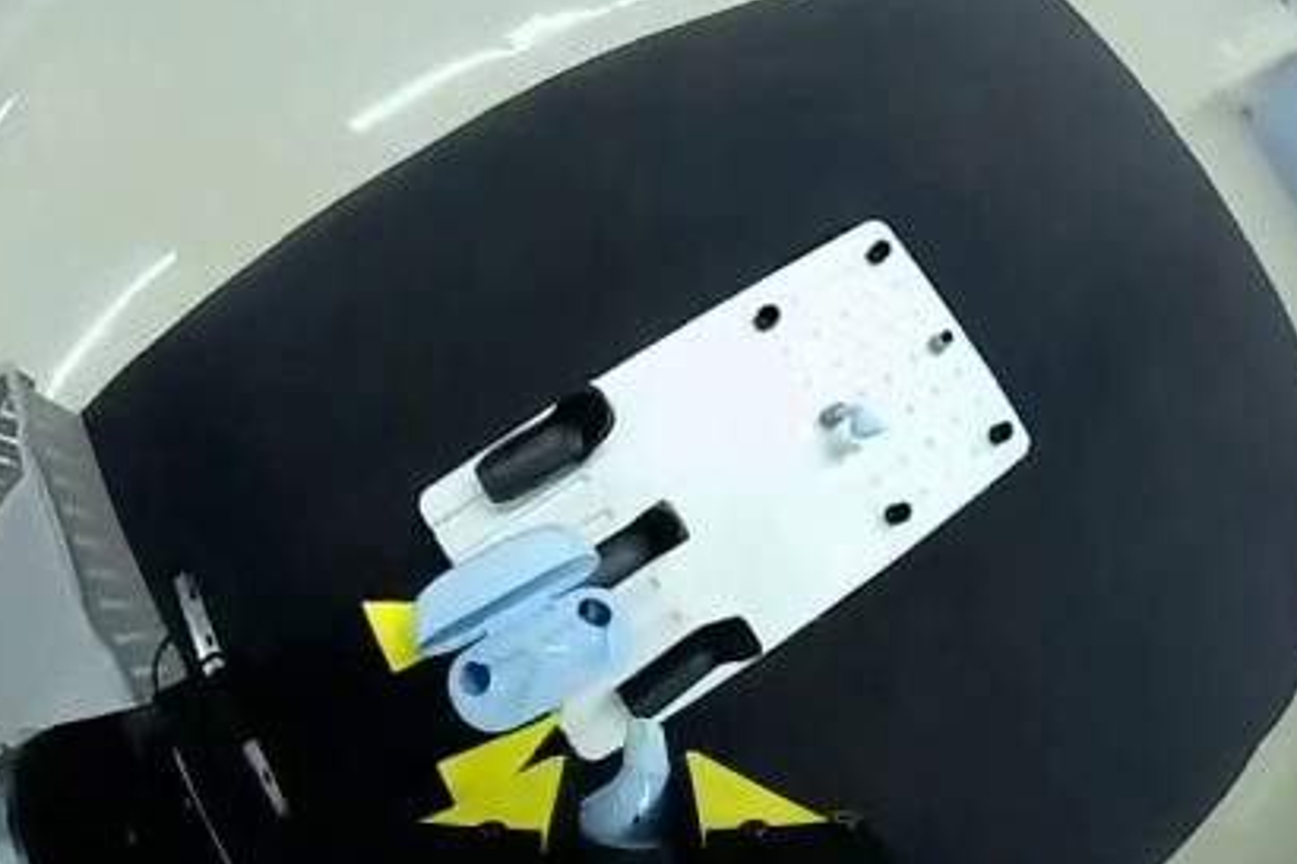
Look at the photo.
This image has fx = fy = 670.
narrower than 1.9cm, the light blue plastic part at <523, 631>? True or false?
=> false
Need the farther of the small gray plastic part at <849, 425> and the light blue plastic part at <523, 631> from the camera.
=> the small gray plastic part
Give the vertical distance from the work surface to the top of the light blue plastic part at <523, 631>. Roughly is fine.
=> around 17cm
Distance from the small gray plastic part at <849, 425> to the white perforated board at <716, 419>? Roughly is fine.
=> around 7cm
